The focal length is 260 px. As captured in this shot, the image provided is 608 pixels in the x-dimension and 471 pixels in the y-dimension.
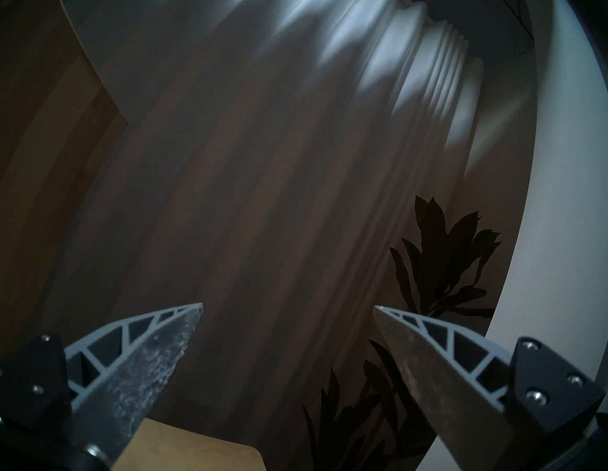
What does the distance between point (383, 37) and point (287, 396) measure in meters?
1.80

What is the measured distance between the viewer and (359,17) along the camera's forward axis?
1.15m

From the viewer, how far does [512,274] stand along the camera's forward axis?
0.40m

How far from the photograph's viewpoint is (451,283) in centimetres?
90.1

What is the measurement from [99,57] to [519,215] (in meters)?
1.87

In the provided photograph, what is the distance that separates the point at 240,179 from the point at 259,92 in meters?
0.35

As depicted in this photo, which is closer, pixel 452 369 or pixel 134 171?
pixel 452 369

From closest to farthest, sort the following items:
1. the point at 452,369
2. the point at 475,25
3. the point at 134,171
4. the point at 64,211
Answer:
the point at 452,369 < the point at 64,211 < the point at 134,171 < the point at 475,25

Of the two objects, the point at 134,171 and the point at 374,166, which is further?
the point at 374,166

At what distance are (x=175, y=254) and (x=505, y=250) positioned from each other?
1.38 m

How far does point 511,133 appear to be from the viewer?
51.56 inches

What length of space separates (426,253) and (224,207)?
0.75m

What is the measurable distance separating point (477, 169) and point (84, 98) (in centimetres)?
173.2

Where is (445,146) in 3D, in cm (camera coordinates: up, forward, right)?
(49.7, 136.7, 79.6)

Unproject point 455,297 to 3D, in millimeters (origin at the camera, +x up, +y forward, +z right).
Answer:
(-228, 901, 556)

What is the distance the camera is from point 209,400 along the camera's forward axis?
32.88 inches

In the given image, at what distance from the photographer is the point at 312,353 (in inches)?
39.85

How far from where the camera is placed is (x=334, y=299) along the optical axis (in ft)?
3.46

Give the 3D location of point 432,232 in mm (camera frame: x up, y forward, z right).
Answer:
(12, 918, 471)

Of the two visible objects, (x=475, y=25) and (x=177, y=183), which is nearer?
(x=177, y=183)

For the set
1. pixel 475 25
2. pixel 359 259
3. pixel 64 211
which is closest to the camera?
pixel 64 211

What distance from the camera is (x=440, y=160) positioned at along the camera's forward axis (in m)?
1.34

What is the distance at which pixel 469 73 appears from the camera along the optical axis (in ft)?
4.95
